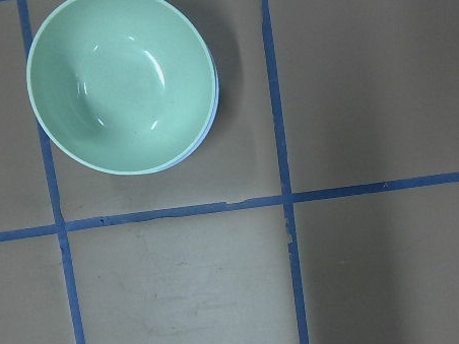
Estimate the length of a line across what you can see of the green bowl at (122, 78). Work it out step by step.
Physical size ~ 16.0 cm
Edges: (27, 81), (217, 81)
Size in pixels = 217 - 27 = 190 px
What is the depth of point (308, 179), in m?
0.494
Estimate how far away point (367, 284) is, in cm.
50.9
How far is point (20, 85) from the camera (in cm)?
48.4
